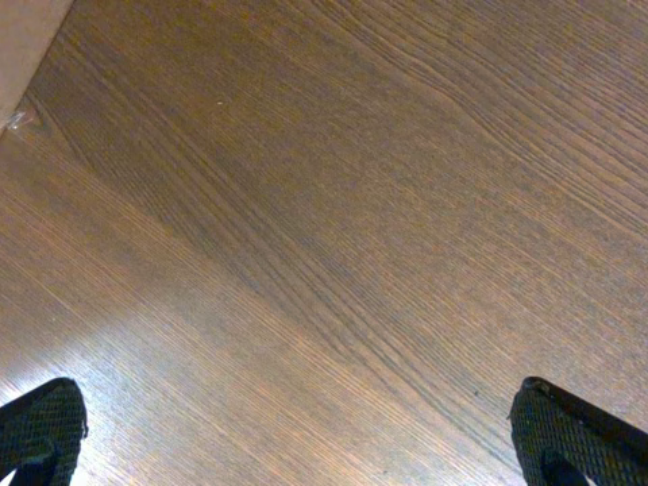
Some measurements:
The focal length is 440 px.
- How far back from the lens is the surface at (346, 419)? Roughly is fine.
- 30 centimetres
- Kindly provide the distance between the surface at (346, 419) and the surface at (469, 57). Roughly is fine.
- 25 centimetres
- Estimate the distance from the camera to the surface at (130, 78). Roughly is fine.
- 30 centimetres
- What's the camera's distance to the surface at (315, 385)? Roughly is fine.
- 30 centimetres
- Can you tell how far the surface at (469, 57) is from the camera? Roughly is fine.
- 27 centimetres
- ok so the surface at (540, 424) and the surface at (486, 421), which one is further away from the camera in this shot
- The surface at (486, 421)
